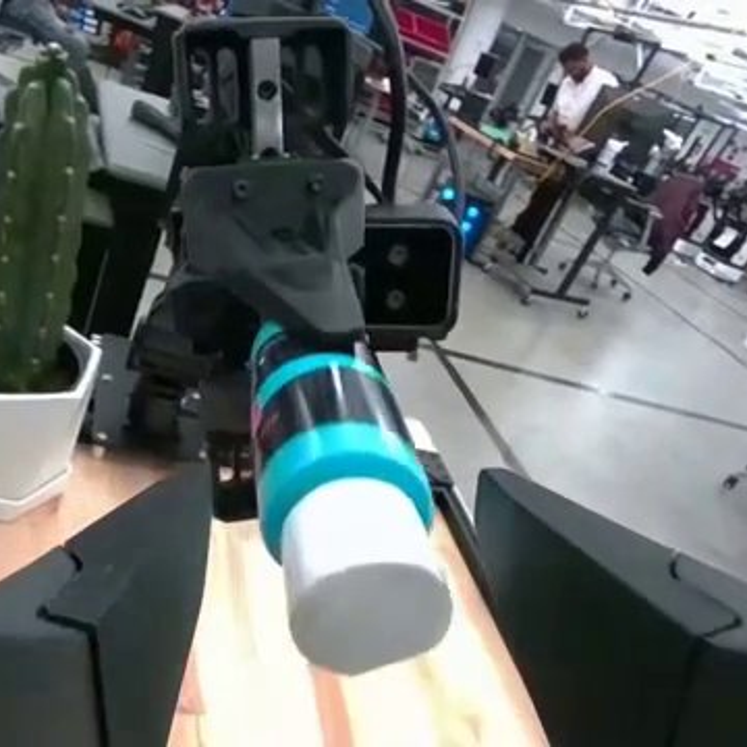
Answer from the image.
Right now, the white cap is 0.015 meters from the gripper tips.
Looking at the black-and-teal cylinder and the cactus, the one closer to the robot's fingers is the black-and-teal cylinder.
